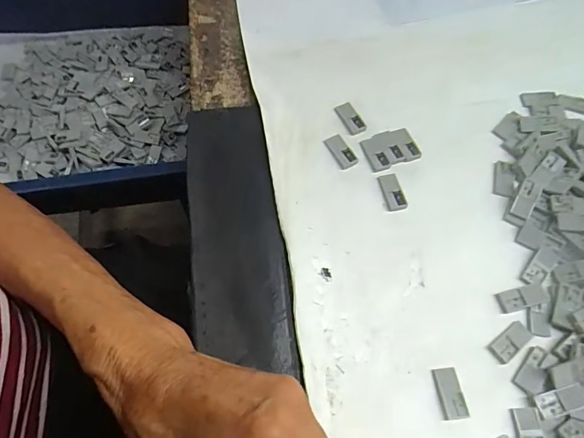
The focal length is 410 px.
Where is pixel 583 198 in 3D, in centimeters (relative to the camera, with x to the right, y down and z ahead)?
(20.5, -1.5, 28.7)

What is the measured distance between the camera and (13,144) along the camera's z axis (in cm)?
48.7

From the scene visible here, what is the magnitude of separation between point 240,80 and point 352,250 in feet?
0.552

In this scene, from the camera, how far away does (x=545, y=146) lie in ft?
1.013

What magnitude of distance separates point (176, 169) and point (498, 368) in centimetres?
32.3

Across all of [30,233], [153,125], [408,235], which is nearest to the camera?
[30,233]

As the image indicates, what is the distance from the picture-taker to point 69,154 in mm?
468

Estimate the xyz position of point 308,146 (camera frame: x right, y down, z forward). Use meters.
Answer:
(0.012, -0.054, 0.307)

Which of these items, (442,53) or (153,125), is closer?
(442,53)

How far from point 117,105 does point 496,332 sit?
1.504 feet

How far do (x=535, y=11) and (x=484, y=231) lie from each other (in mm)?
256

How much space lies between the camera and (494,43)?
1.181 ft

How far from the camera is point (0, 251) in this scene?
0.224 m

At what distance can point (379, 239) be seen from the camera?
280 mm

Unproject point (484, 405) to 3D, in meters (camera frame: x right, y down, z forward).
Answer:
(0.112, 0.108, 0.237)

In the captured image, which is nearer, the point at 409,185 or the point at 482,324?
the point at 482,324

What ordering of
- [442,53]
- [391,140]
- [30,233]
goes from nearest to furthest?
[30,233]
[391,140]
[442,53]

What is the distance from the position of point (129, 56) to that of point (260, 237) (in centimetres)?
40.8

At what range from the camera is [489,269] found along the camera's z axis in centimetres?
27.7

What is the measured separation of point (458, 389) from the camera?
0.237m

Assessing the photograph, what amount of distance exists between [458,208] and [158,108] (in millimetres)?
367

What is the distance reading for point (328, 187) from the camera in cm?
29.1

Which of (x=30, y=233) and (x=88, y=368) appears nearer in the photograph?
(x=88, y=368)
